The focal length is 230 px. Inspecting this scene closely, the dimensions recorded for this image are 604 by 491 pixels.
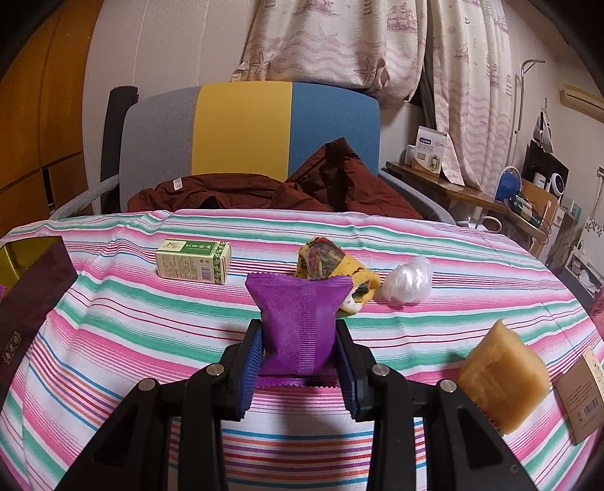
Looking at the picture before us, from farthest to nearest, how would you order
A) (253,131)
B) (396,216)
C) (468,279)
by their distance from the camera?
(253,131)
(396,216)
(468,279)

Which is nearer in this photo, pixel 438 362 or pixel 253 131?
pixel 438 362

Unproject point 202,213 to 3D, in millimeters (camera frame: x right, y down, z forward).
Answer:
(-155, -83, 353)

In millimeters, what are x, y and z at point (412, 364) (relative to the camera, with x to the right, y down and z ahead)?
(90, 78, 152)

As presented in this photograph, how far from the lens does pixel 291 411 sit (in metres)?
0.119

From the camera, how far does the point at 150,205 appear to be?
692 millimetres

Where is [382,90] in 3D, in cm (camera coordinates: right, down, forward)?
(37.7, -75.3, 74.8)

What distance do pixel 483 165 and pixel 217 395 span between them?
1614 mm

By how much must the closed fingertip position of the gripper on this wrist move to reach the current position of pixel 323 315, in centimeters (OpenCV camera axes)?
(1.1, -1.3, -2.7)

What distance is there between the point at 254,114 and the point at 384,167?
2.538 feet

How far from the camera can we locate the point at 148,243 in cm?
25.9

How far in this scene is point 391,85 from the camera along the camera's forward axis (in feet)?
2.333

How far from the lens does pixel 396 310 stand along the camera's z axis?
0.669 feet

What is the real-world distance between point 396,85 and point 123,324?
1.157m

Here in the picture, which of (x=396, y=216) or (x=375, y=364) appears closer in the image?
(x=375, y=364)

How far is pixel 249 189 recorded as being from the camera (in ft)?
2.570

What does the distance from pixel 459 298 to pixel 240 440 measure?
10.37 inches

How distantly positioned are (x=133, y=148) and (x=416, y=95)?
4.762 ft

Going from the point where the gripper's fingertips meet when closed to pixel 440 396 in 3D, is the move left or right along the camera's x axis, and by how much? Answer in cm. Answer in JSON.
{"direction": "right", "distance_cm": 4.8}

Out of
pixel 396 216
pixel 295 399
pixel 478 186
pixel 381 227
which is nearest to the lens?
pixel 295 399

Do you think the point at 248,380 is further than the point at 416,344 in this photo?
No

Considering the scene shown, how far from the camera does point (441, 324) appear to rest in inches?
7.44

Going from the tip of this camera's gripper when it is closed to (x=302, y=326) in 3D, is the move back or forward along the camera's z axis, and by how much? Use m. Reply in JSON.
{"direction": "back", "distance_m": 0.029}

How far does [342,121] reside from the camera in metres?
0.777

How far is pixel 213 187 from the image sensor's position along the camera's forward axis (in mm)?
761

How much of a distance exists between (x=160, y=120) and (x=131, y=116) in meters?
0.182

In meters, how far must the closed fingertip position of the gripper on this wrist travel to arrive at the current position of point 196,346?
0.080
